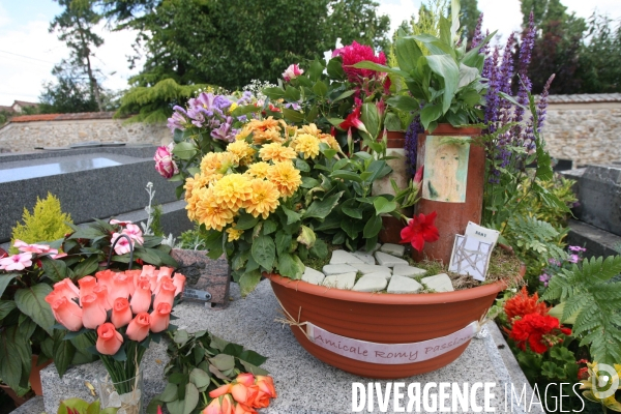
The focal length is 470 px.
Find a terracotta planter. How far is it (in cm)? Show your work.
Pixel: (383, 321)
Edges: (284, 306), (478, 319)
Apparent size = √((478 − 284)² + (319 − 306)²) = 194 px
Actual size ≈ 34.0 cm
Distance from the camera = focal length × actual size ÷ apparent size = 470 × 34.0 ÷ 194 = 82.4 cm
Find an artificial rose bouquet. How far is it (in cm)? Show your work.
Pixel: (118, 314)
Edges: (59, 327), (179, 297)
Apparent size = √((179 − 59)² + (327 − 297)²) = 124 px
Actual size ≈ 21.1 cm
Distance from the camera = focal length × actual size ÷ apparent size = 470 × 21.1 ÷ 124 = 80.0 cm
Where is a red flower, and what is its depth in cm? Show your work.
Pixel: (536, 331)
Edges: (509, 334), (569, 329)
Apparent size = √((569 − 509)² + (334 − 329)²) = 60 px
Actual size ≈ 14.0 cm
Distance from the camera = focal length × actual size ÷ apparent size = 470 × 14.0 ÷ 60 = 109.7 cm
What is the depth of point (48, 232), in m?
1.108
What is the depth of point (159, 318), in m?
0.797
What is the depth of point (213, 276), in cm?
103.7
